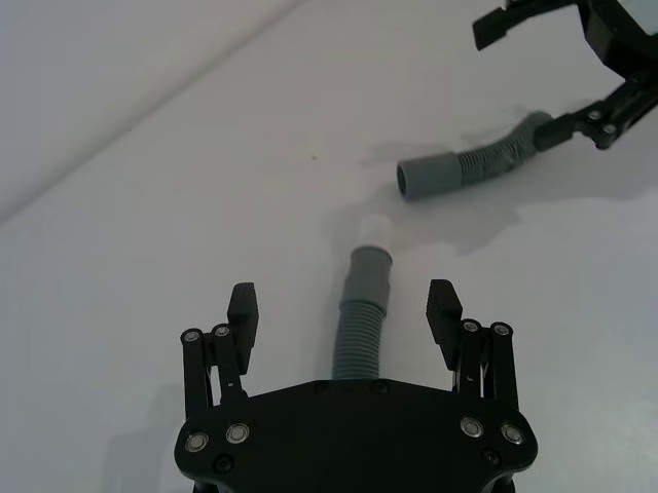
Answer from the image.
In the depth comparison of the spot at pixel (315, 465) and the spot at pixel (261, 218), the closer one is the spot at pixel (315, 465).
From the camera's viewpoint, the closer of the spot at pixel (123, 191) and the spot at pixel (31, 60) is the spot at pixel (31, 60).
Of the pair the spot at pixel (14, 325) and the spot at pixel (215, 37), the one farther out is the spot at pixel (215, 37).
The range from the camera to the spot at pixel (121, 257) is 13.0 in.
